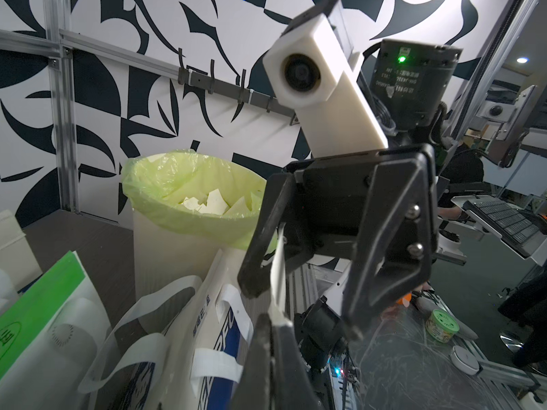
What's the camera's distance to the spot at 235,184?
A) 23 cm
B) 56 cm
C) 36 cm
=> B) 56 cm
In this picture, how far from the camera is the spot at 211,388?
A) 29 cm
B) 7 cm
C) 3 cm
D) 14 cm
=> A) 29 cm
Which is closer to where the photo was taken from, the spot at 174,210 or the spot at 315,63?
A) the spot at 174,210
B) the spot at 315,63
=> B) the spot at 315,63
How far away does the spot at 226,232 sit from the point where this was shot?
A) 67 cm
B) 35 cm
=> B) 35 cm
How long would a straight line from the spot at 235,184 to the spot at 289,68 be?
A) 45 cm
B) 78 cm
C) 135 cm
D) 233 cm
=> A) 45 cm
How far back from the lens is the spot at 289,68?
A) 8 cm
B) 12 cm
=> B) 12 cm
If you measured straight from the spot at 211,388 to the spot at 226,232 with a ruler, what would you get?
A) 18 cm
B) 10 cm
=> A) 18 cm
